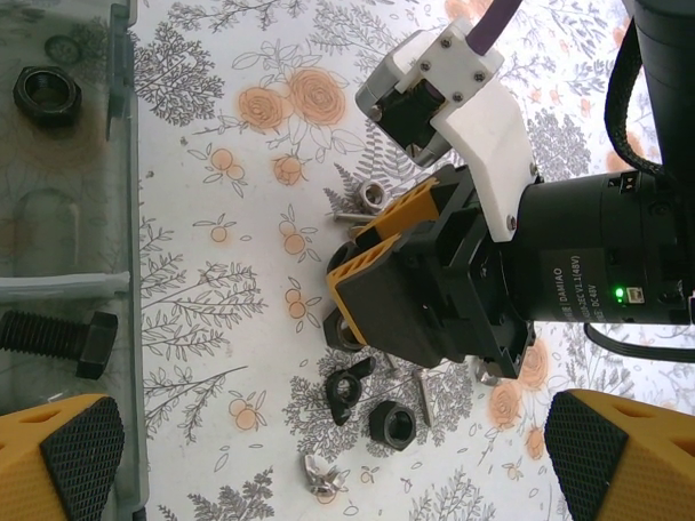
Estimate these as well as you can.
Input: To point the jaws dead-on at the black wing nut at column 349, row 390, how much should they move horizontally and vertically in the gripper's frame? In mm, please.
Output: 11 millimetres to the right, 109 millimetres down
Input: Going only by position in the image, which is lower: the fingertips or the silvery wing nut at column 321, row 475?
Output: the silvery wing nut at column 321, row 475
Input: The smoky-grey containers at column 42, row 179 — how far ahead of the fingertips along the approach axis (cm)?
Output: about 12.5 centimetres
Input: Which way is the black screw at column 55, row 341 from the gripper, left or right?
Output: left
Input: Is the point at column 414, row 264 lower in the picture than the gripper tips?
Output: no
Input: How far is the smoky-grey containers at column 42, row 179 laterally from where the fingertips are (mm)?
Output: 131 millimetres to the left
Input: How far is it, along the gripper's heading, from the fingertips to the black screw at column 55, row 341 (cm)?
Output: about 7.1 centimetres
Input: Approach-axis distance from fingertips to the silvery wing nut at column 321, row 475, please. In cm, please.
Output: about 8.9 centimetres
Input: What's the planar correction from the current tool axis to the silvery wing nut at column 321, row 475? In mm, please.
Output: 4 millimetres to the left, 135 millimetres down
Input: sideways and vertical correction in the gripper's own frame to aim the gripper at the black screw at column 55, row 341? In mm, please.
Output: 107 millimetres to the left, 36 millimetres down
